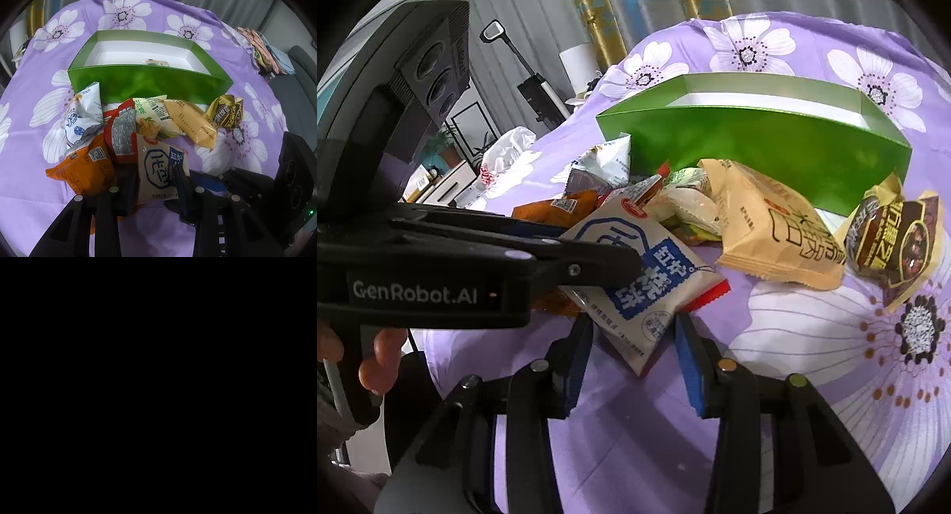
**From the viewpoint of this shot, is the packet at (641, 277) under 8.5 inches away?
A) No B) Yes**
B

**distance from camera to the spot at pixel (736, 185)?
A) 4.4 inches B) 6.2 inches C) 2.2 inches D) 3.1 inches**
A

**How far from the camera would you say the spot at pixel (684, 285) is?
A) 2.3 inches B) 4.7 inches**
B

